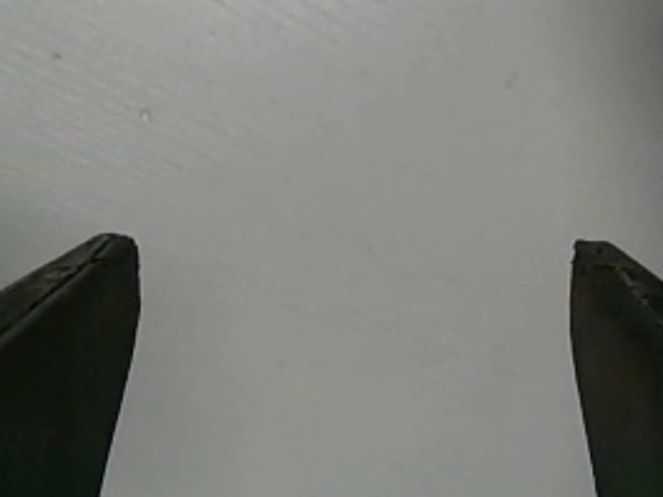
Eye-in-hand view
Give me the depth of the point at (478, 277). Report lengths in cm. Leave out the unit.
40.3
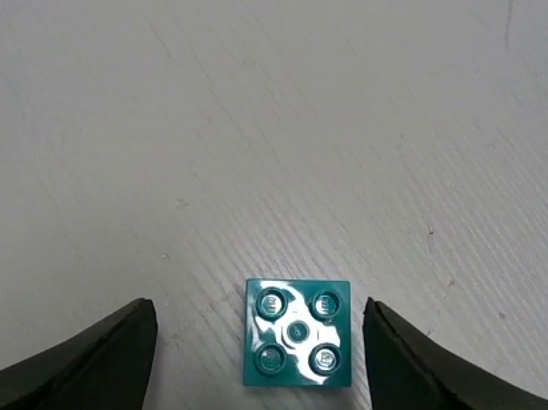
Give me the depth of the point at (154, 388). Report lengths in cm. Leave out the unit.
15.9
